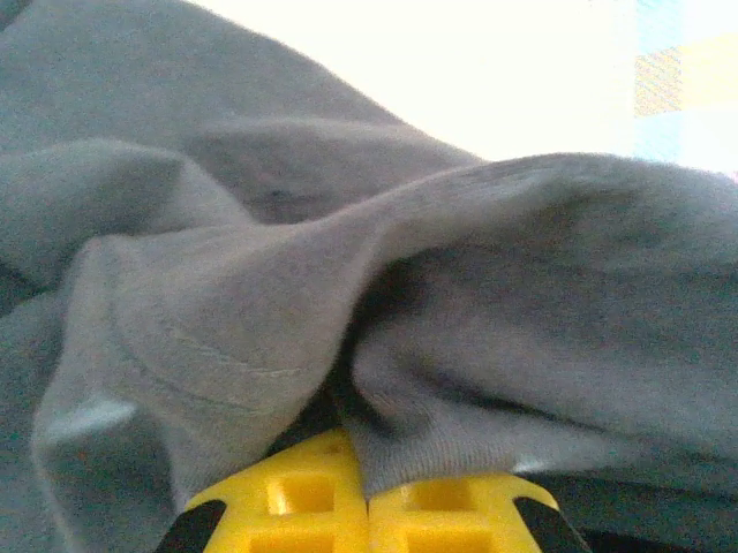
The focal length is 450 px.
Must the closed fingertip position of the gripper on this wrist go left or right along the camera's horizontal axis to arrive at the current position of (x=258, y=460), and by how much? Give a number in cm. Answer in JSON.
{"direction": "left", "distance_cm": 1.9}

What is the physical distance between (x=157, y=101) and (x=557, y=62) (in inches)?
15.75

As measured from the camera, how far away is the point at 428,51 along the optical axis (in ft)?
1.276

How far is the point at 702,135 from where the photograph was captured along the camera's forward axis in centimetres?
57.8

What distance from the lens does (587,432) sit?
0.234 ft

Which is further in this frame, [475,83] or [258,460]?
[475,83]

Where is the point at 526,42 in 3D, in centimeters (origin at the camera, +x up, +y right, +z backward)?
(22.2, 15.4, -42.2)

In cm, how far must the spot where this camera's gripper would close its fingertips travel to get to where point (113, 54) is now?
15.6

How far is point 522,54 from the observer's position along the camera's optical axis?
42.5 cm

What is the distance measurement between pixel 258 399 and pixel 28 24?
0.543ft

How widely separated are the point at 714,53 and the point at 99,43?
0.713m

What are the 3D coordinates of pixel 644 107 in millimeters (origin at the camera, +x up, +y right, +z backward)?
(235, 389, -618)

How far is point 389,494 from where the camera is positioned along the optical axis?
6.4 cm

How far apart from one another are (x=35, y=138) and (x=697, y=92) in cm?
72.4

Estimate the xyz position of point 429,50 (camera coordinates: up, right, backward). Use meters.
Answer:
(0.197, 0.058, -0.389)

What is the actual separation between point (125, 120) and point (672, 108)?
0.690 metres

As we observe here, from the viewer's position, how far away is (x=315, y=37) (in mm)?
280

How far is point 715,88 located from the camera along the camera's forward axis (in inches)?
22.50

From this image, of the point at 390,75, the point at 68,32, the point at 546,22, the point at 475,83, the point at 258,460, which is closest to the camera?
the point at 258,460

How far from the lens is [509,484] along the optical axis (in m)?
0.066

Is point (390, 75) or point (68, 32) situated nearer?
point (68, 32)

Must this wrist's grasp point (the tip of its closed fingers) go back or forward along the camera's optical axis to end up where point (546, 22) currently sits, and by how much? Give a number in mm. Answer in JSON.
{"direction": "forward", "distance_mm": 312}

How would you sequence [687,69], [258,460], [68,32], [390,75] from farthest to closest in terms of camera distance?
[687,69]
[390,75]
[68,32]
[258,460]

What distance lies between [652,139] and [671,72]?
0.090 metres

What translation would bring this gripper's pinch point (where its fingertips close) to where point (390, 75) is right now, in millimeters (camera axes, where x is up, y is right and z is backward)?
(189, 20, -250)

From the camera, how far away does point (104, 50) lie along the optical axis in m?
0.156

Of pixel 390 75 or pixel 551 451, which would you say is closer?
pixel 551 451
